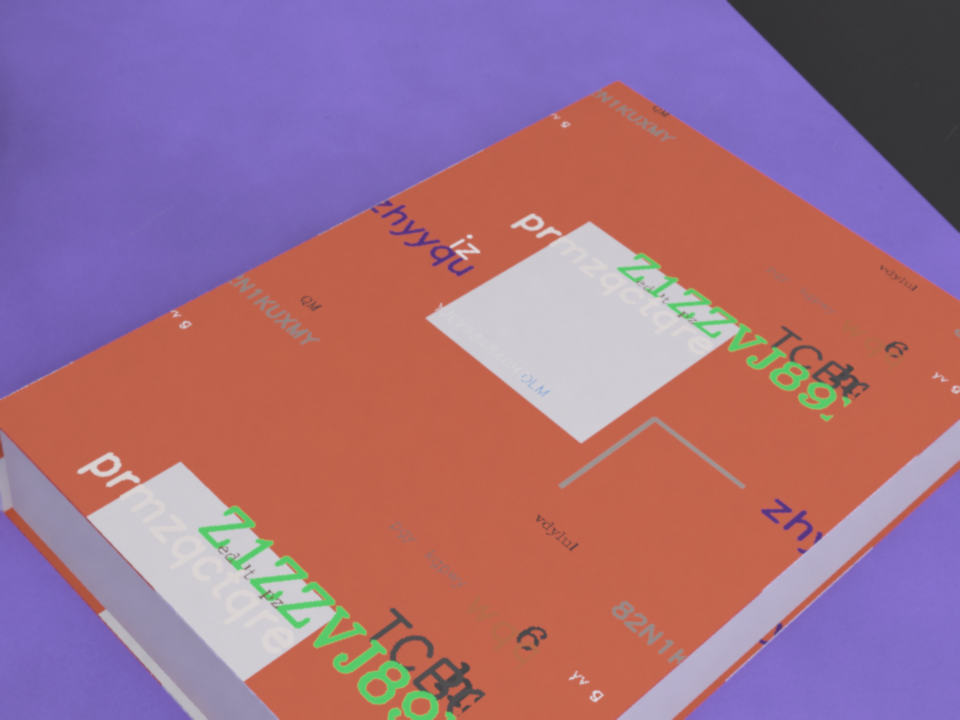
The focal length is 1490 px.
Seen from the camera, the spot at [815, 170] lies at a depth of 17.9 inches.
The distance from the camera to the spot at [410, 185] is 16.9 inches.
The camera is separated from the spot at [620, 302] by 13.9 inches.
The distance from the camera to the spot at [421, 345] is 13.2 inches.
